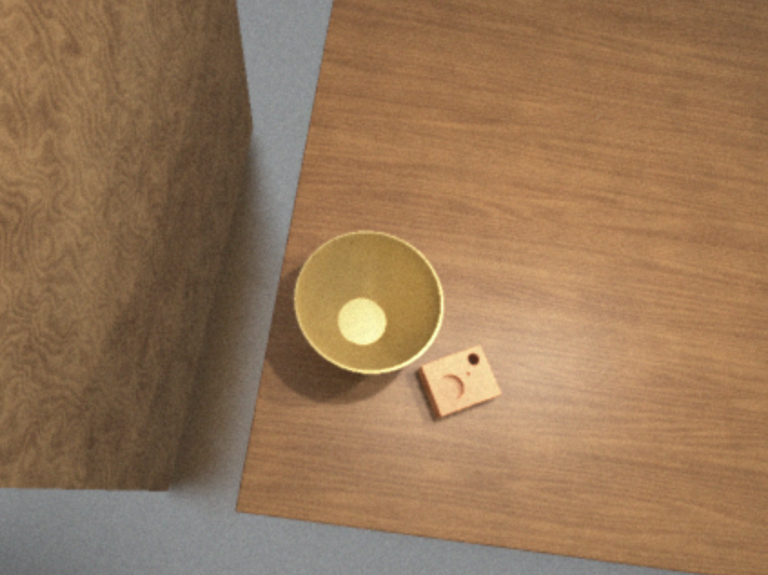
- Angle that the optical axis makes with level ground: 68 degrees
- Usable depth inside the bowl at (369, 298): 87 millimeters
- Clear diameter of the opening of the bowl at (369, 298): 162 millimeters
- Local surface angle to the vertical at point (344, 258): 28 degrees
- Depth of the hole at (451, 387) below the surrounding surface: 9 millimeters
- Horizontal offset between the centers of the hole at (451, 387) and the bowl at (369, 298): 134 millimeters
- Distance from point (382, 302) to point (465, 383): 143 millimeters
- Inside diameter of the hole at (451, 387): 32 millimeters
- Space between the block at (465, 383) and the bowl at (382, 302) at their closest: 31 millimeters
